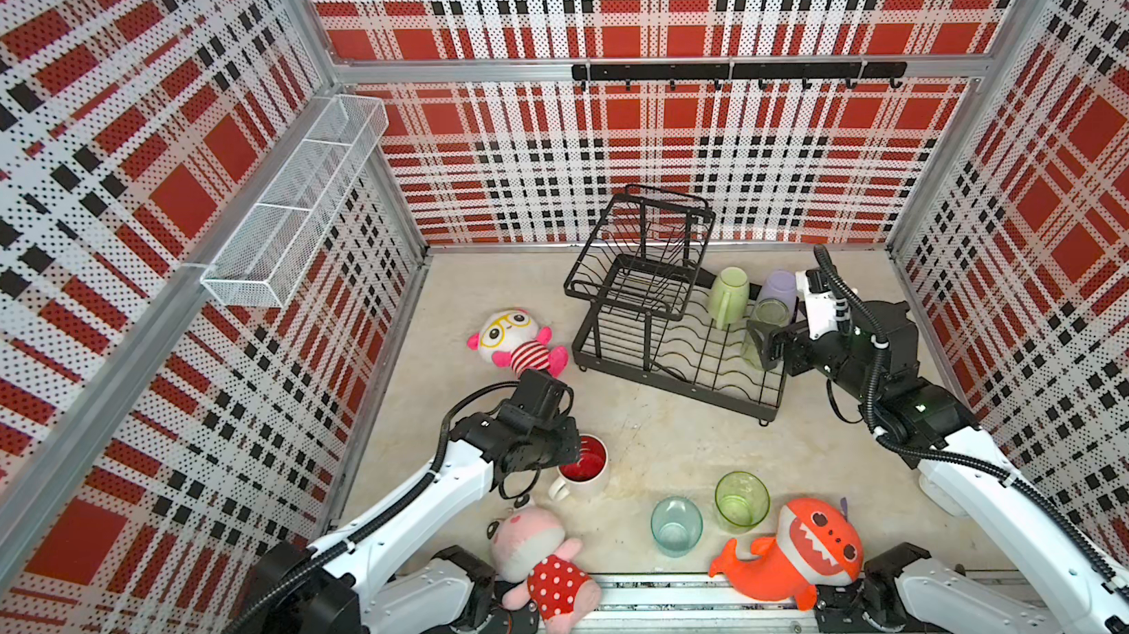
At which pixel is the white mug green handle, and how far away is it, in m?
(728, 298), 0.991 m
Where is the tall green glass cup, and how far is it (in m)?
(763, 309), 0.916 m
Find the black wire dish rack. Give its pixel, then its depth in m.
(650, 317), 0.813 m
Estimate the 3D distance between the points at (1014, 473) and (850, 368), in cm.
18.6
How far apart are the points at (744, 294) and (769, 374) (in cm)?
16.5
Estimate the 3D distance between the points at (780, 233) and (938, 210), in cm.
34.4
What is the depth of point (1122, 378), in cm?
69.1
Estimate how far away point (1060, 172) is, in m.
0.791
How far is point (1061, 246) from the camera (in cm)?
78.8
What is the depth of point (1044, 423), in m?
0.829
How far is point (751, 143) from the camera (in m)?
1.069
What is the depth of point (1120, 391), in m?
0.698
